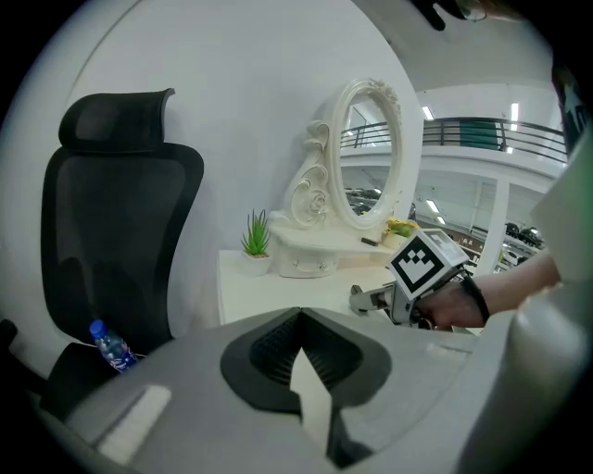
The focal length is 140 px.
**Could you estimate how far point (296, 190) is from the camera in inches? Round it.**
14 inches

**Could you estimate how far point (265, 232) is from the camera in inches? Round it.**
11 inches

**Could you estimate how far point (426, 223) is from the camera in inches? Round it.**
149 inches

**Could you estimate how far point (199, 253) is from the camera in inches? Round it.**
15 inches

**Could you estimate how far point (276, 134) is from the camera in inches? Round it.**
15 inches

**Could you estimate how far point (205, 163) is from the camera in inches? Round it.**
13 inches

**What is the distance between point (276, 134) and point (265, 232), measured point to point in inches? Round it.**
13 inches

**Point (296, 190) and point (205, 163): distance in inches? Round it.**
10 inches

